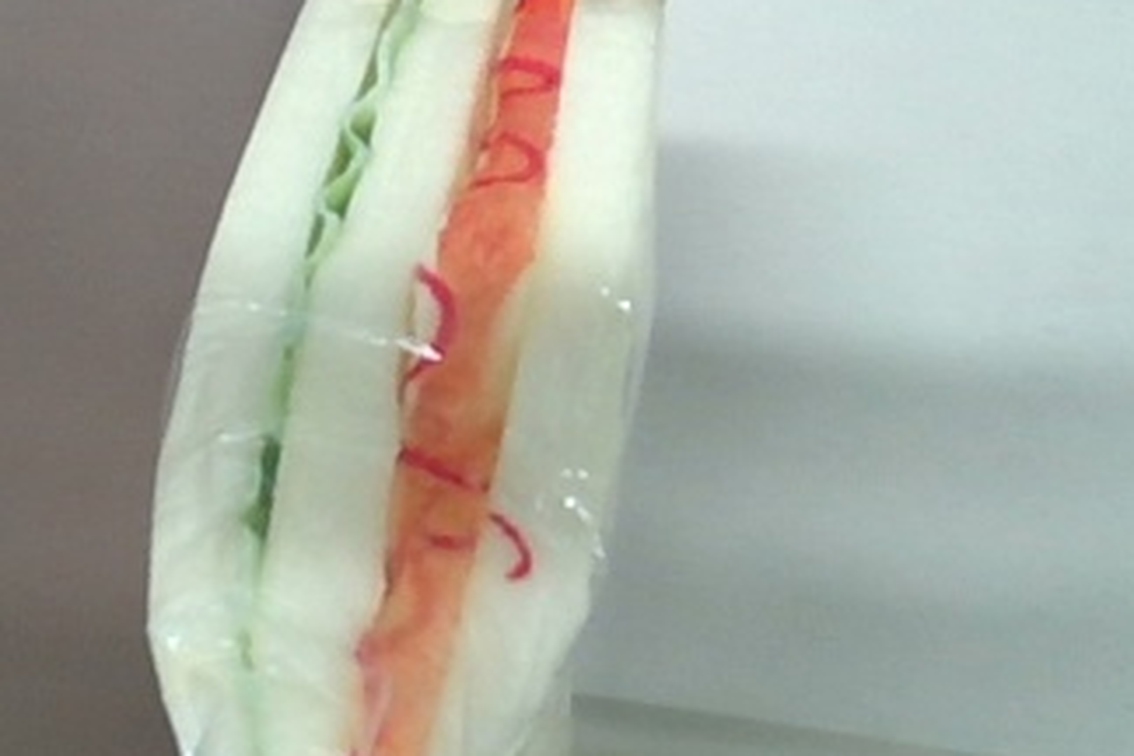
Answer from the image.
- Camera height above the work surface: 13.3in
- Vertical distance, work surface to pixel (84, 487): 0.0in
